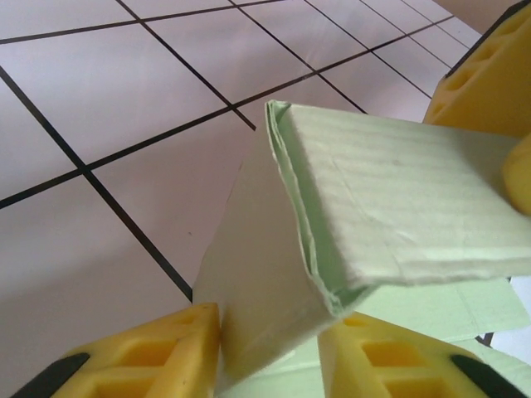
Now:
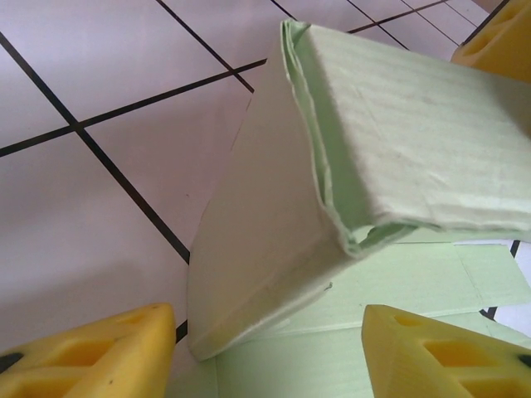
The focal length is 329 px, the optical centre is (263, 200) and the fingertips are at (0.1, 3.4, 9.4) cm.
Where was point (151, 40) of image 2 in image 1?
[151, 79]
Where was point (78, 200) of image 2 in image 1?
[87, 242]
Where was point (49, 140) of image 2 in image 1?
[60, 184]
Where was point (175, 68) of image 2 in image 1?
[175, 106]
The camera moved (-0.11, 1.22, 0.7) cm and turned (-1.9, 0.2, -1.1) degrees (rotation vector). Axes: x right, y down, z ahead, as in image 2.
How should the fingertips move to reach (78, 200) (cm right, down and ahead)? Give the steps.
In image 1: (87, 242)
Lens distortion: small
Corrected for the turn = (87, 242) rotated by (1.9, -0.2, 1.1) degrees = (85, 228)
Parallax in y = 228 - 200 = 28 px
Pixels from centre = 228 - 200 = 28 px
Depth = (focal length * move down - pixels from centre * move ahead) / parallax = (329 * 1.22 - 28 * 0.7) / 28 = (401.38 - 19.6) / 28 = 381.78 / 28 = 13.6 cm
Right of the camera = (x - centre x) * depth / focal length = (78 - 263) * 13.6 / 329 = -7.6 cm
Down from the camera = (y - centre y) * depth / focal length = (200 - 200) * 13.6 / 329 = 0.0 cm
From the fingertips = (right, down, depth) - fingertips = (-7.6, 0.0, 13.6) - (0.1, 3.4, 9.4) = (-7.7, -3.4, 4.2) cm
Is that point where the fingertips would close? no
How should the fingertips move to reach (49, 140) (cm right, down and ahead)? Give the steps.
In image 1: (60, 184)
Lens distortion: small
Corrected for the turn = (60, 184) rotated by (1.9, -0.2, 1.1) degrees = (58, 169)
Parallax in y = 169 - 140 = 29 px
Pixels from centre = 169 - 200 = -31 px
Depth = (focal length * move down - pixels from centre * move ahead) / parallax = (329 * 1.22 - (-31) * 0.7) / 29 = (401.38 - (-21.7)) / 29 = 423.08 / 29 = 14.6 cm
Right of the camera = (x - centre x) * depth / focal length = (49 - 263) * 14.6 / 329 = -9.5 cm
Down from the camera = (y - centre y) * depth / focal length = (140 - 200) * 14.6 / 329 = -2.7 cm
From the fingertips = (right, down, depth) - fingertips = (-9.5, -2.7, 14.6) - (0.1, 3.4, 9.4) = (-9.6, -6.1, 5.2) cm
Is that point where the fingertips would close? no
